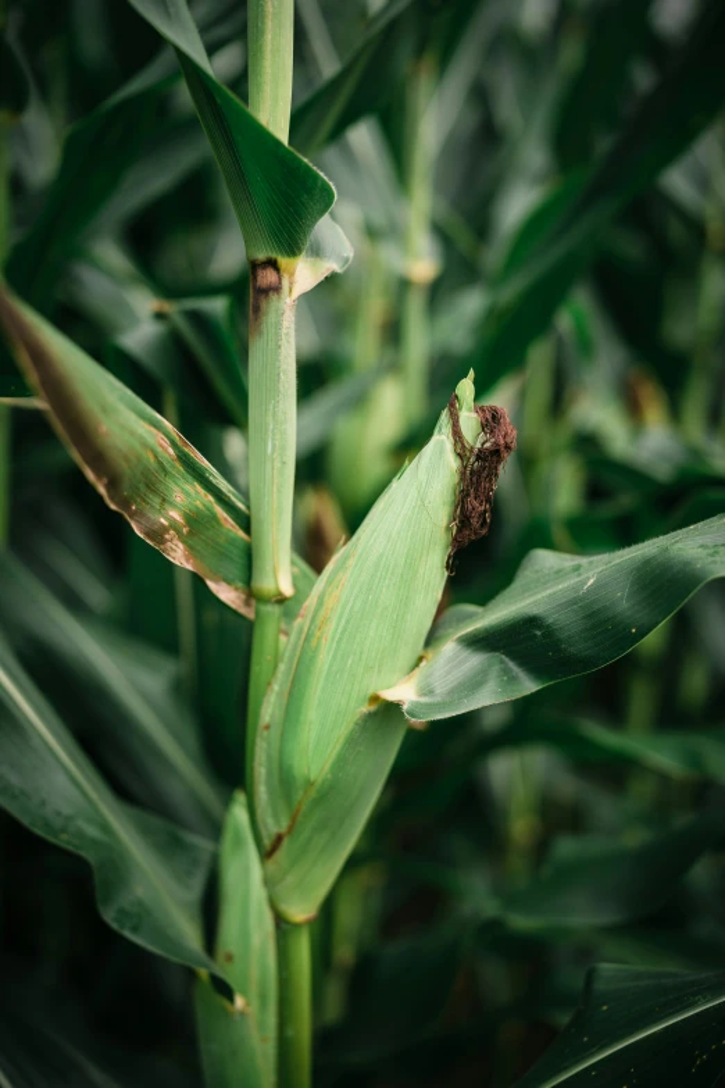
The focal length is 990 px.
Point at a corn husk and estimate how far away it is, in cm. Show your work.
Pixel: (350, 671)
Endpoints: (275, 905), (467, 380)
Size in the image = sqrt((467 - 275)**2 + (905 - 380)**2) = 559 px
True size ~ 24.0 cm
Depth = focal length * true size / size in the image = 990 * 24.0 / 559 = 42.5 cm
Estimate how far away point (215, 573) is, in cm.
44.0
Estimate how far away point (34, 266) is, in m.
0.584
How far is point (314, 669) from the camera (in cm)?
42.4
